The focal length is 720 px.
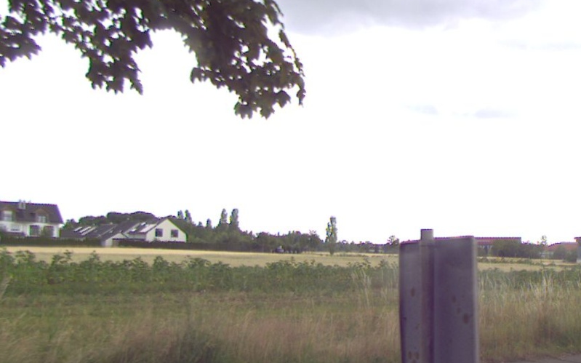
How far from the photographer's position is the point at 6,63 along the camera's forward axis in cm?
484

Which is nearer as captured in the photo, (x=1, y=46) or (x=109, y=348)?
(x=1, y=46)

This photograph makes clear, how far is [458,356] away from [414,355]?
2.43ft

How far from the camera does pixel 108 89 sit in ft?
15.9

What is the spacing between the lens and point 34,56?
506 cm

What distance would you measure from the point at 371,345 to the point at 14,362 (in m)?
4.42

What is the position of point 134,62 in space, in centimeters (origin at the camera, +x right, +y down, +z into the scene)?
(-97, -71, 488)

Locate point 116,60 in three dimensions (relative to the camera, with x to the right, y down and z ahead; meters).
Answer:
(-1.02, -0.68, 4.65)

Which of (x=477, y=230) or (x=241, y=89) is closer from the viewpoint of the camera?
(x=477, y=230)

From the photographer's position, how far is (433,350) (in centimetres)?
981

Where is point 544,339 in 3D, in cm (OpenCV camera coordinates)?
(416, 247, 1125)

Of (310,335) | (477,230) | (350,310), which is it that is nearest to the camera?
(477,230)

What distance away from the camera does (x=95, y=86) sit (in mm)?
4748

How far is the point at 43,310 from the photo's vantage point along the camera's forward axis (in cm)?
1573

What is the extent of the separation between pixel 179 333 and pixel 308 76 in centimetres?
492

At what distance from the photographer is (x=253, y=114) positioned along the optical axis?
15.5 ft

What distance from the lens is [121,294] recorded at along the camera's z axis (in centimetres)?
2057

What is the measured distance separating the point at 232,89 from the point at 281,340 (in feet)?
17.9

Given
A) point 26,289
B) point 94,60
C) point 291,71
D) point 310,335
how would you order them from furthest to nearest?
point 26,289
point 310,335
point 94,60
point 291,71

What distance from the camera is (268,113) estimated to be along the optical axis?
188 inches

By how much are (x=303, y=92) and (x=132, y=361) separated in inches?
195

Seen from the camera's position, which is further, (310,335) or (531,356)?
(531,356)

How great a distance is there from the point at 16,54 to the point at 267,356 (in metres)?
5.00
